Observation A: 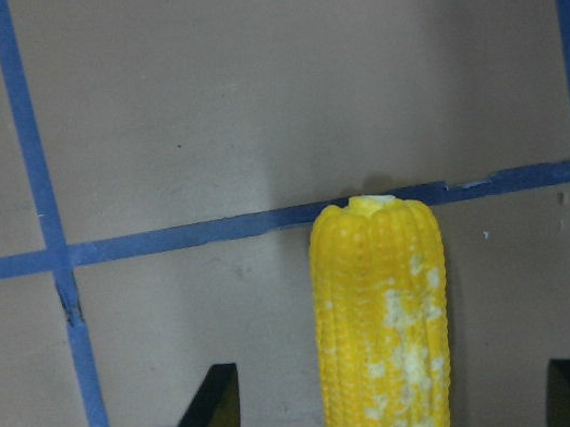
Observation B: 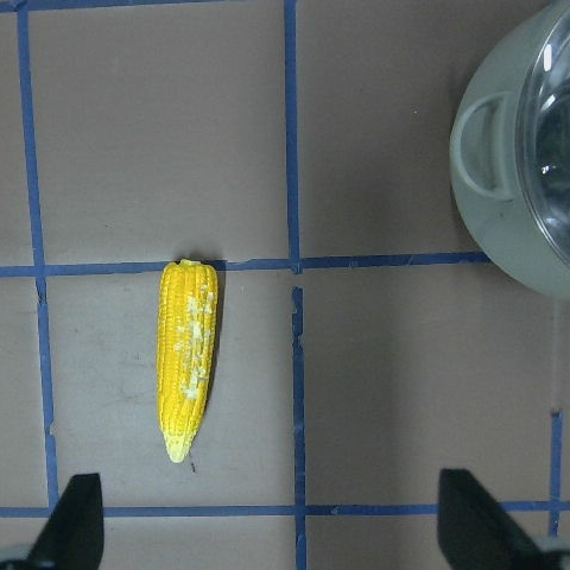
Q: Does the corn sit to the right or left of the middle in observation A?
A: Right.
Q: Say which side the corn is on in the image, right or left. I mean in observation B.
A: Left.
